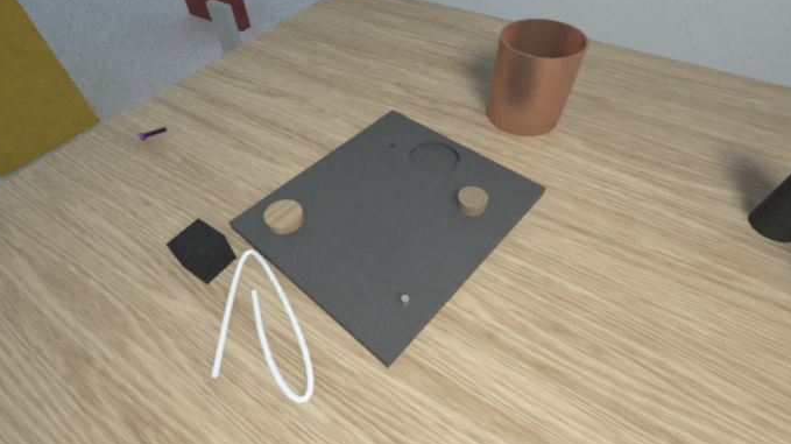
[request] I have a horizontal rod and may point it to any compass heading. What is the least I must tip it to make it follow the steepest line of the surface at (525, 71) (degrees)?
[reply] 90
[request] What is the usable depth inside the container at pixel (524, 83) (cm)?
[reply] 7.3
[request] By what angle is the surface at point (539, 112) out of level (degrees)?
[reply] 89
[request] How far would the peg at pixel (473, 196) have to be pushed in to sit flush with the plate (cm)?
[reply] 1.0
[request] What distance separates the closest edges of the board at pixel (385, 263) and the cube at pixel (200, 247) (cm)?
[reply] 1.4
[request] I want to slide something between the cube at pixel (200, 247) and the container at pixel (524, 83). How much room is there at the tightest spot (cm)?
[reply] 26.8
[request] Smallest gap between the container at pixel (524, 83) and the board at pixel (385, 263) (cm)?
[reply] 5.1
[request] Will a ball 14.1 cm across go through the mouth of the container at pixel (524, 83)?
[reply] no
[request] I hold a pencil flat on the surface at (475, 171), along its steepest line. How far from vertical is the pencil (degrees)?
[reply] 90
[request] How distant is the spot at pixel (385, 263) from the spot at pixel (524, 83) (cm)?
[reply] 20.0
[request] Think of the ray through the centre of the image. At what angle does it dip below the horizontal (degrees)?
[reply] 50
